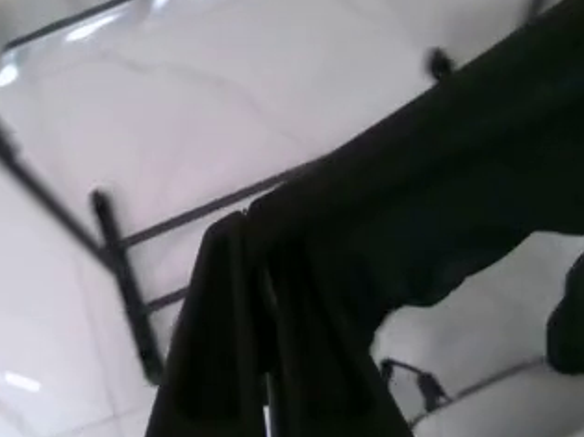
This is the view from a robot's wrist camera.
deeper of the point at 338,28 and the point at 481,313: point at 338,28
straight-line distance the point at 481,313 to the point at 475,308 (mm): 12
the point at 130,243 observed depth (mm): 1129
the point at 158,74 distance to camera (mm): 1306
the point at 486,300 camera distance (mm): 1071
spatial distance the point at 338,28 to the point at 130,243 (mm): 639
